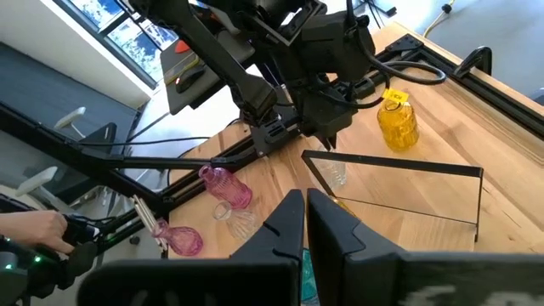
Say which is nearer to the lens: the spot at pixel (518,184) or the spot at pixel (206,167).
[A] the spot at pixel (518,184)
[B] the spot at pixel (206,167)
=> [A] the spot at pixel (518,184)
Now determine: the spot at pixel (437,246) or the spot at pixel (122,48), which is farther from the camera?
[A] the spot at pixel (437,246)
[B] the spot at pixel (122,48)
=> [B] the spot at pixel (122,48)
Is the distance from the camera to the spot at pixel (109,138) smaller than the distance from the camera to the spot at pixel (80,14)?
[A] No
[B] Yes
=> [B] Yes
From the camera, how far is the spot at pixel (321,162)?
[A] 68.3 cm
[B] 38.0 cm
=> [B] 38.0 cm
